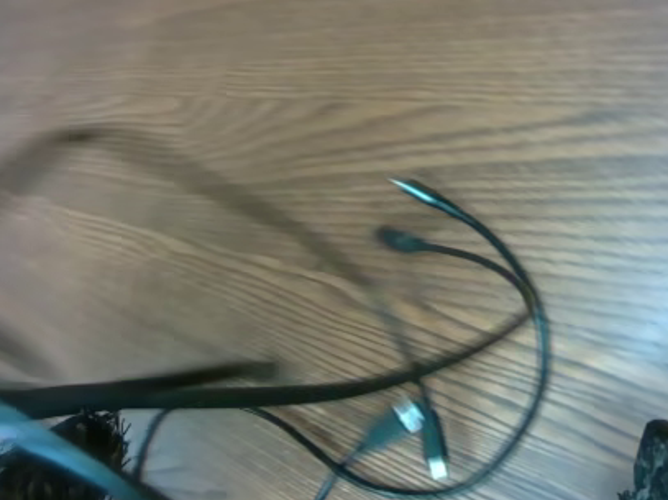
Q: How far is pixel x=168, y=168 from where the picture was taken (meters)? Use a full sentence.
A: Relative to the camera, pixel x=168, y=168 sits at a depth of 0.486 meters.
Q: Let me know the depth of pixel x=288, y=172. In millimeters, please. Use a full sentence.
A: Looking through the camera, pixel x=288, y=172 is about 393 millimeters away.
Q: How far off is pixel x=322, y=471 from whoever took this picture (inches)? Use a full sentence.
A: Looking through the camera, pixel x=322, y=471 is about 13.0 inches away.
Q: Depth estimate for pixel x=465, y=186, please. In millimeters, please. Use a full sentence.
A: In this image, the depth of pixel x=465, y=186 is roughly 305 millimeters.
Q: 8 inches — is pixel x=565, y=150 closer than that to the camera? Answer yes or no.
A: No
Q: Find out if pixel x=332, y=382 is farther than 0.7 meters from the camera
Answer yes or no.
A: No
